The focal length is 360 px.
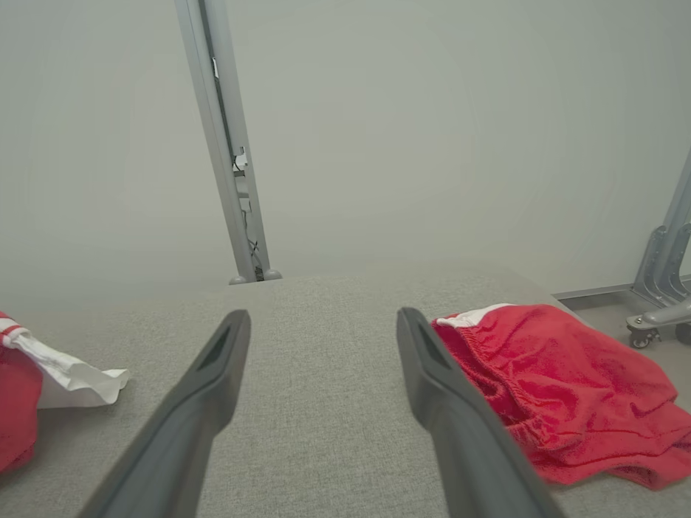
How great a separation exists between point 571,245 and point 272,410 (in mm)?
887

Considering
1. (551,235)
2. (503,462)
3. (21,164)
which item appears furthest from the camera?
(551,235)

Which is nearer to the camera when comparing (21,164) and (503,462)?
(503,462)

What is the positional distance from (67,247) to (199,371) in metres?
0.815

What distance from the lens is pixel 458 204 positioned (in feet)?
2.692

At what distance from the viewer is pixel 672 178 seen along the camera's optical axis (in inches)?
34.54

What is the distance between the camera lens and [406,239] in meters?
0.836

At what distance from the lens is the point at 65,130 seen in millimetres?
621

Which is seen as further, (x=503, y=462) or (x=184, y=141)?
(x=184, y=141)

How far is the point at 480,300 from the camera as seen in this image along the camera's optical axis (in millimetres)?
422

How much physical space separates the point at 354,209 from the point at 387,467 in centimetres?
60.6

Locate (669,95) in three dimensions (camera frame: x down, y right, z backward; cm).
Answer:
(-33.5, 66.3, -79.3)

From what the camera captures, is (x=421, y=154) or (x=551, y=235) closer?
(x=421, y=154)

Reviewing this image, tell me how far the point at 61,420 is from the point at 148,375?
0.238 feet

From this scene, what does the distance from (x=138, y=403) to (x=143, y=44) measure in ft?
1.944

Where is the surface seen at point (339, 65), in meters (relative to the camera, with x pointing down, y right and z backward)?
(-0.340, -0.013, -0.670)

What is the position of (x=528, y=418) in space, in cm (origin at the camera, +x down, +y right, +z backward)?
(9.8, 11.2, -22.4)

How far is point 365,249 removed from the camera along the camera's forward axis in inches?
32.66

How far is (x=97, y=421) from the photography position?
0.867 feet

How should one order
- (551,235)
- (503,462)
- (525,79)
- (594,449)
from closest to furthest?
(503,462), (594,449), (525,79), (551,235)

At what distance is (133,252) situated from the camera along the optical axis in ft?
2.386

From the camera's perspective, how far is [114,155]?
0.653 meters

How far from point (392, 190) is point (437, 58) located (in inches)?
9.65
